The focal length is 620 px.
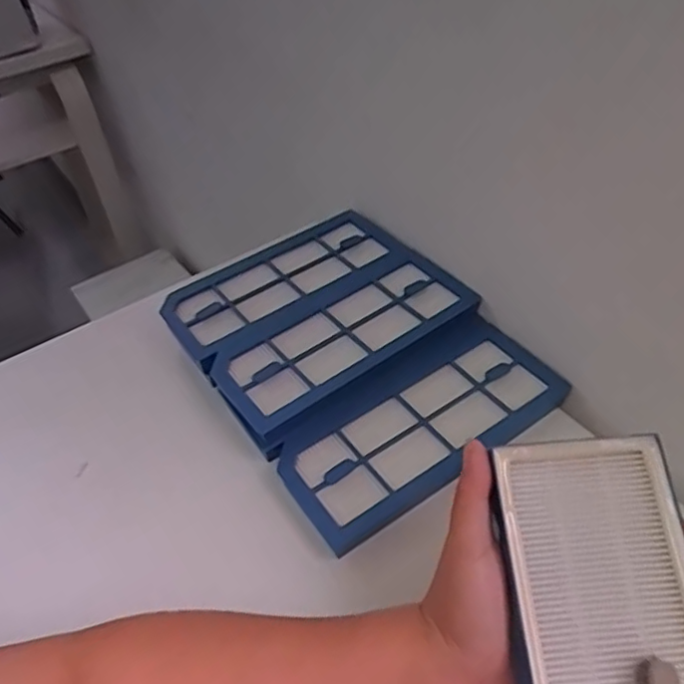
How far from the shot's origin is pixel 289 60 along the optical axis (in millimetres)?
1221

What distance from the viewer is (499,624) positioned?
275mm

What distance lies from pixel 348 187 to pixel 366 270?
1.121 metres

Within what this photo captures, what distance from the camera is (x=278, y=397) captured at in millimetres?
459

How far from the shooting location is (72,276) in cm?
231.6

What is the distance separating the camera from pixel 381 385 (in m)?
0.453

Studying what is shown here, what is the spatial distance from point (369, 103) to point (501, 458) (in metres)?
1.229

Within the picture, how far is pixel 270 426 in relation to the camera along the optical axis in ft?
1.374

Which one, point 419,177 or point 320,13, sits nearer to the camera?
point 320,13

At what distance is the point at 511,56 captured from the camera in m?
1.205

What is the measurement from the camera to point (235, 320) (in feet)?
1.704

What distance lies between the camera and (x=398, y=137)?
1.391m

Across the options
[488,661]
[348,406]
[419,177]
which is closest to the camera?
[488,661]

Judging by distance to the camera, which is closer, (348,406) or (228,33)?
(348,406)

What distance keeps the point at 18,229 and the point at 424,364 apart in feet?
6.609

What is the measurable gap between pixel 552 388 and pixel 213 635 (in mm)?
282

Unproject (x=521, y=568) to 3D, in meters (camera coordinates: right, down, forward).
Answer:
(0.081, 0.103, 0.281)

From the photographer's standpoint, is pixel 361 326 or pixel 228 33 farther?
pixel 228 33

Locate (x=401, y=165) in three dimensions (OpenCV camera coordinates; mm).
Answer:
(136, -404, 1417)

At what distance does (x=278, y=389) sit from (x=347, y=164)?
1.177 m

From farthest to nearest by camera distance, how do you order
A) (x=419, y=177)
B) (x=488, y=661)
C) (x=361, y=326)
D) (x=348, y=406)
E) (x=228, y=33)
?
(x=419, y=177) → (x=228, y=33) → (x=361, y=326) → (x=348, y=406) → (x=488, y=661)

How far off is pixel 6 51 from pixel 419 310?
3.489 ft

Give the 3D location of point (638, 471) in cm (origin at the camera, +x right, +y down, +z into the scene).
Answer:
(14.3, 6.2, 29.9)
